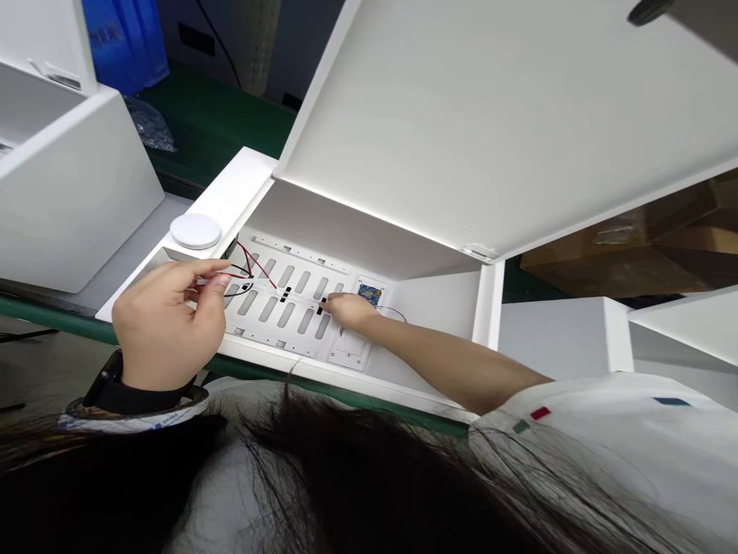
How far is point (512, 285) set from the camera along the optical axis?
2.896 feet

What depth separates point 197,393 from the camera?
0.18 meters

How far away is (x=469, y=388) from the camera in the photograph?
0.860ft

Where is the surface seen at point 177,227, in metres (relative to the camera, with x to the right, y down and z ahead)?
(-0.175, -0.062, 0.186)

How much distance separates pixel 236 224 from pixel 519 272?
2.824 ft

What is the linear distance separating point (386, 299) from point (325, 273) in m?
0.17

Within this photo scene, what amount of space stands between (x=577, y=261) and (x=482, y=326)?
0.60 metres

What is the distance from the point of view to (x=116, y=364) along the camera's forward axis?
0.13 m

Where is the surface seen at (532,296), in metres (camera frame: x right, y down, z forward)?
(0.453, 0.074, 0.897)

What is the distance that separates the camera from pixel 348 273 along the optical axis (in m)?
0.57

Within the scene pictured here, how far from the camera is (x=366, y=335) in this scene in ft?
1.30

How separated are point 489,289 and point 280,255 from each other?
14.51 inches

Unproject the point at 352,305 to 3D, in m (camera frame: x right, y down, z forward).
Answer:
(-0.030, 0.068, 0.441)

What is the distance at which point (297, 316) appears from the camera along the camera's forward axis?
488mm

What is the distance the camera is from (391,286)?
62.5cm

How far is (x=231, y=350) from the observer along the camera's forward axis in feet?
0.64

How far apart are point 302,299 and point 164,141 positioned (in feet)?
1.84
